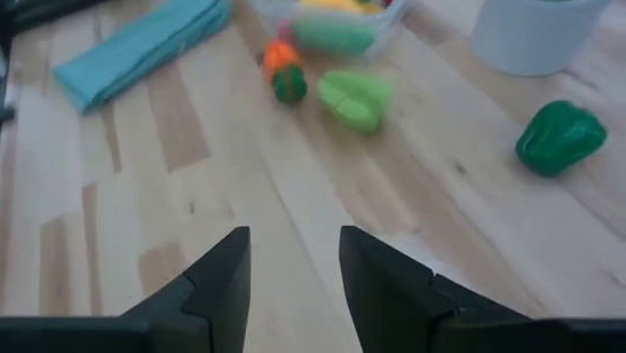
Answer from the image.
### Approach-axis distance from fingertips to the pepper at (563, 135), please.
~16.9 centimeters

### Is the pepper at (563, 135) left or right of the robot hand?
right

